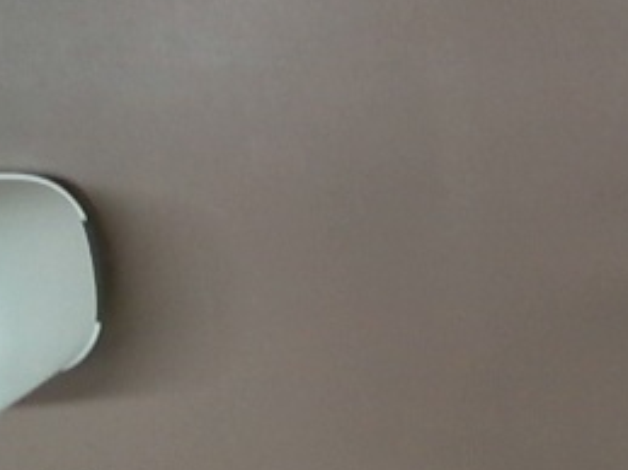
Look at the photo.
**I'd like the distance from the camera to the surface at (546,379).**
Looks like 62.5 cm.

**I'd like the distance from the camera to the surface at (115,400).**
Looks like 67.9 cm.

**I'd like the distance from the camera to the surface at (340,243).**
Looks like 63.3 cm.

**I'd like the distance from the camera to the surface at (107,207).**
Looks like 65.5 cm.

**I'd like the distance from the camera to the surface at (207,47).**
Looks like 62.5 cm.

**I'd like the distance from the camera to the surface at (466,214).**
Looks like 61.5 cm.

**So how far is the surface at (207,47) from the surface at (115,400)?**
I'd say 25.3 cm.

